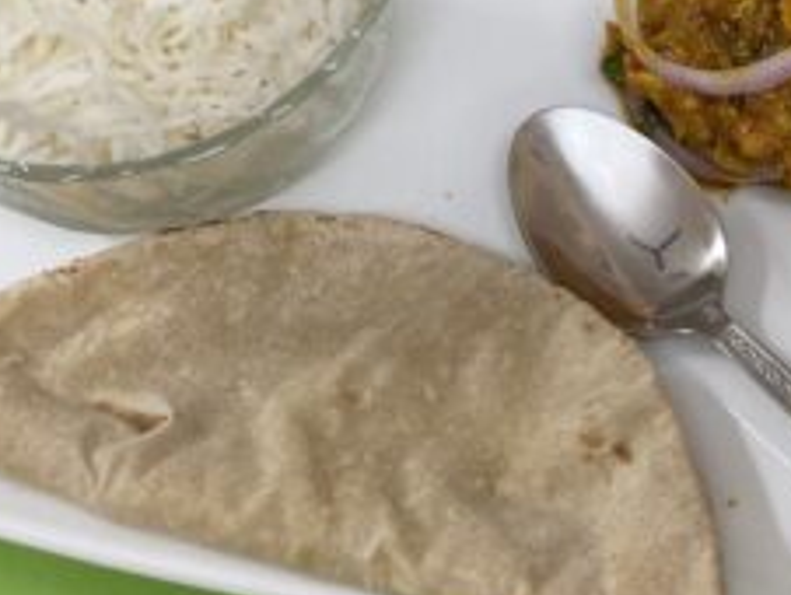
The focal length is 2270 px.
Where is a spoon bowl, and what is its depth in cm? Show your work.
Pixel: (617, 222)
Endpoints: (523, 124), (719, 327)
Apparent size = sqrt((719 - 523)^2 + (327 - 124)^2) = 282 px
Physical size: about 5.7 cm
Depth = focal length * physical size / apparent size = 2270 * 5.7 / 282 = 45.9 cm
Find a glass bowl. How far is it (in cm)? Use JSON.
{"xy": [187, 166], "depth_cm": 45.7}
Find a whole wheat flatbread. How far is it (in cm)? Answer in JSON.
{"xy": [341, 425], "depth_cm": 42.6}
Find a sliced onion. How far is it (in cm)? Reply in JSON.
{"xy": [771, 64], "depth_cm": 46.5}
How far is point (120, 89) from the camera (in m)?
0.463
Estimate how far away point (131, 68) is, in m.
0.467
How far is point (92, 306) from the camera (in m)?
0.443
